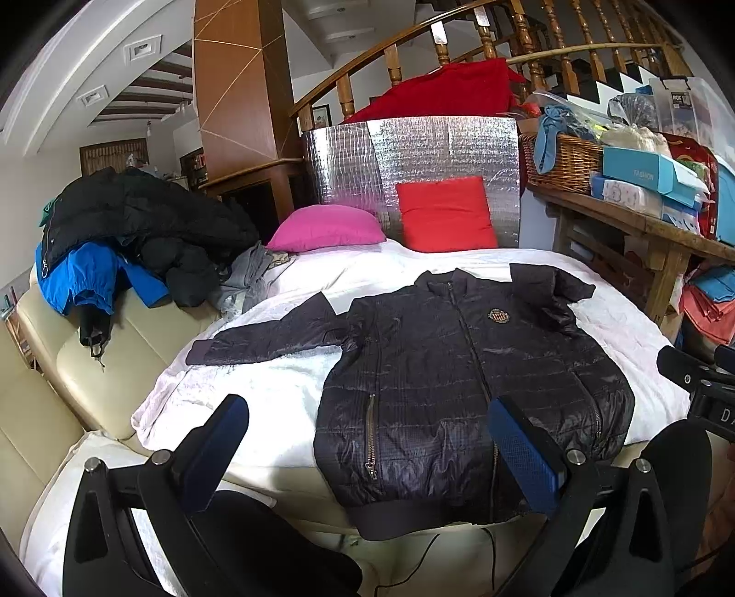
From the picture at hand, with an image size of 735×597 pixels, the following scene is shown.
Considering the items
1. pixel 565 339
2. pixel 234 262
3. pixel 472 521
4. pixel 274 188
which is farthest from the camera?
pixel 274 188

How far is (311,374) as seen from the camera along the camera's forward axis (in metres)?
0.51

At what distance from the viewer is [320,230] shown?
89.7cm

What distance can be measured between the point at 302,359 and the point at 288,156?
101.4cm

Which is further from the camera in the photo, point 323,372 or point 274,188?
point 274,188

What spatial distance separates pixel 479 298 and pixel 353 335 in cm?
32.1

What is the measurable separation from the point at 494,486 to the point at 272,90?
1.49m

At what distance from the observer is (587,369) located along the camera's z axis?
1.220 ft

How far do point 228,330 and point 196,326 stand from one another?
144 mm

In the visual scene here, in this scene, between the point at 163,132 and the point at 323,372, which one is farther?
the point at 163,132

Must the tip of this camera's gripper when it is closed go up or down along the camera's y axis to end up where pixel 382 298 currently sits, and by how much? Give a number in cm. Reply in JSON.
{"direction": "up", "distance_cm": 7.8}

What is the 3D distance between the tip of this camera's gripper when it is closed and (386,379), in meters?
0.33

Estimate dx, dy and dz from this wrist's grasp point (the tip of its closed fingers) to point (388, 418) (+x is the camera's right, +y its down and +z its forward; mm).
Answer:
(31, 109, 248)

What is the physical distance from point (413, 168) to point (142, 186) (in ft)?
3.65

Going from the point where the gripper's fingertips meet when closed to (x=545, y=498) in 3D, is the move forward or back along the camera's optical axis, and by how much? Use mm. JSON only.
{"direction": "back", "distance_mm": 70}

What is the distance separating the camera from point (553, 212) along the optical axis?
114.3 cm

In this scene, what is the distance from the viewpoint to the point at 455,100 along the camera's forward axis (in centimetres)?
96.5

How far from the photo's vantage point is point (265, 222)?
1.15m

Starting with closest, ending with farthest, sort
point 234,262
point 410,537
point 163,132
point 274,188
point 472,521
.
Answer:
point 472,521, point 410,537, point 234,262, point 274,188, point 163,132

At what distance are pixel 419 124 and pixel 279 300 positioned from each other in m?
0.99

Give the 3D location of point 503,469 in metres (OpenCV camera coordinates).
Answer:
(0.182, 0.205, 0.303)

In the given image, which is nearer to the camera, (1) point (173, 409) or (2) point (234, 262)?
(1) point (173, 409)

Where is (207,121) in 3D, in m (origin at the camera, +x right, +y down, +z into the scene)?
(-0.737, -0.898, 0.920)

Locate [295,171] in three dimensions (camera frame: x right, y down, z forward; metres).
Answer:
(-0.331, -0.662, 1.150)

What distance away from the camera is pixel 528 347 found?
455mm

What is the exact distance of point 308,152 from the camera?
3.847 feet

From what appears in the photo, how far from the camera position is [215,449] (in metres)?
0.08
